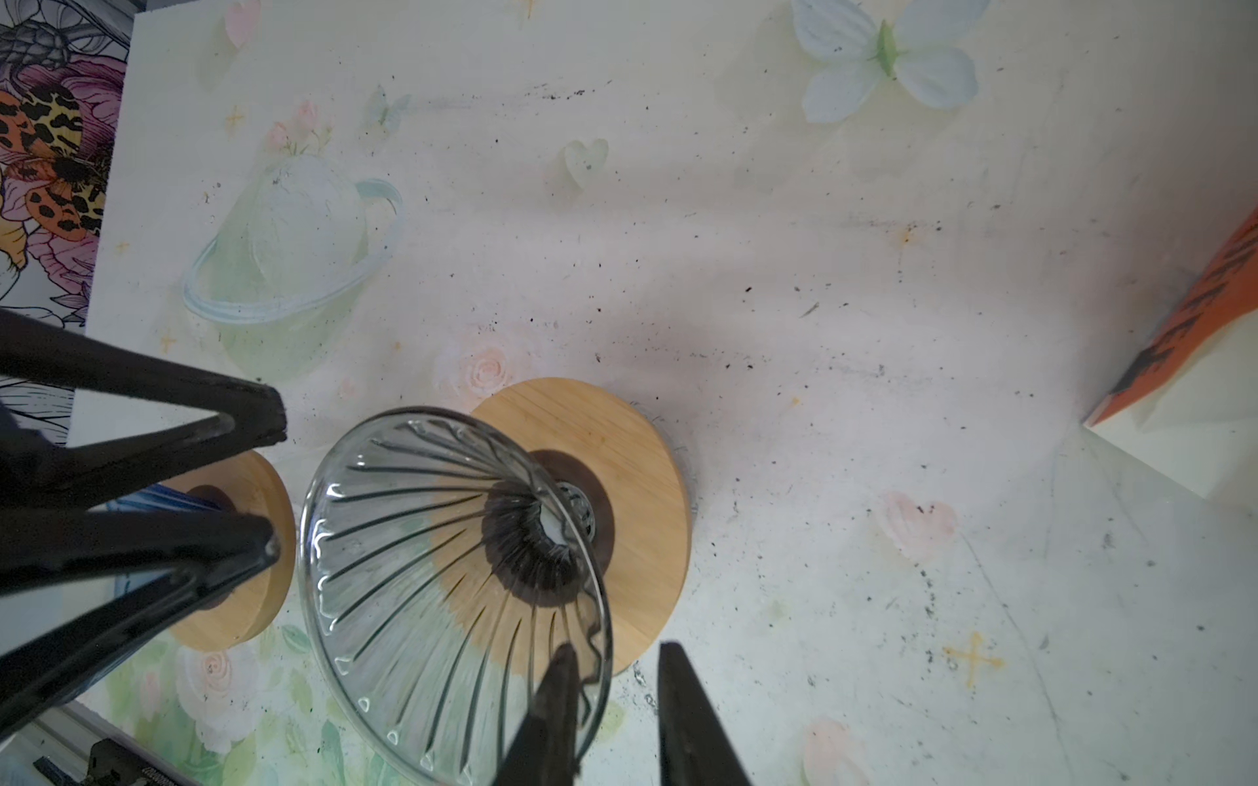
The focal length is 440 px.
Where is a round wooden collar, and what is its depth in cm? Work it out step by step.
Position in the image: (600, 449)
Opposite edges: (541, 379), (671, 612)
Span in pixels = sqrt((671 - 541)^2 + (612 - 379)^2) = 267 px
Actual span: about 10.3 cm
Distance from the camera = focal length * actual span / span in pixels = 440 * 10.3 / 267 = 17.0 cm
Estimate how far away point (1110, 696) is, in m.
0.21
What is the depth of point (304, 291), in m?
0.39
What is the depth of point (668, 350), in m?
0.28
